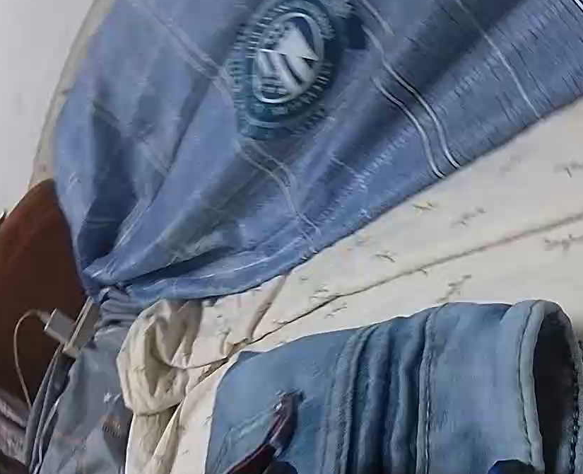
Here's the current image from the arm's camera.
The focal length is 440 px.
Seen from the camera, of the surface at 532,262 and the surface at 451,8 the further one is the surface at 451,8.
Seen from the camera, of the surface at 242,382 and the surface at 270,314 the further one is the surface at 270,314.
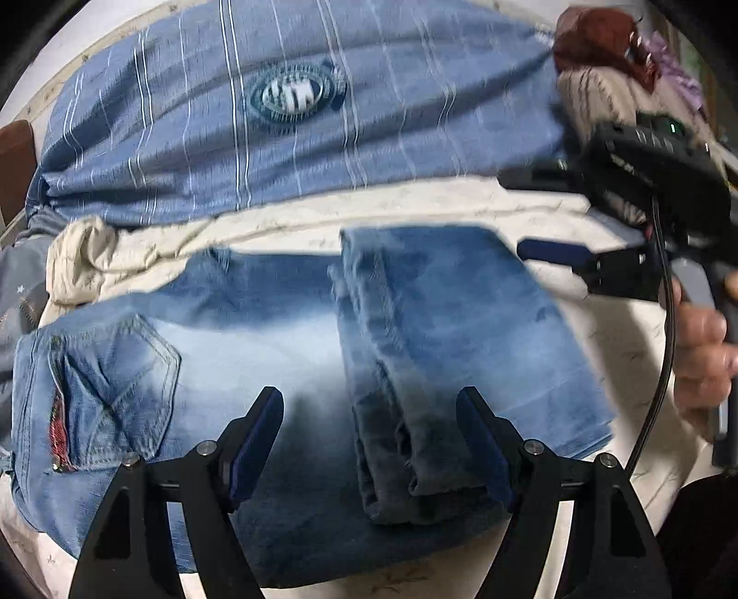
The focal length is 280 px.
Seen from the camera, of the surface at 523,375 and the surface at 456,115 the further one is the surface at 456,115.
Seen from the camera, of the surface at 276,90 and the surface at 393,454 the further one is the surface at 276,90.
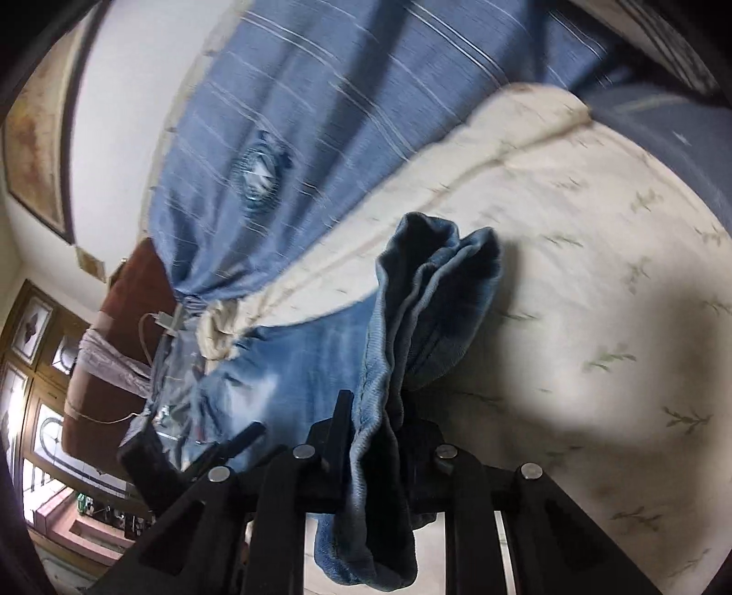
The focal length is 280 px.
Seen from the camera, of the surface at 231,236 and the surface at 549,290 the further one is the surface at 231,236.
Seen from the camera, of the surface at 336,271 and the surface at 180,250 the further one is the surface at 180,250.
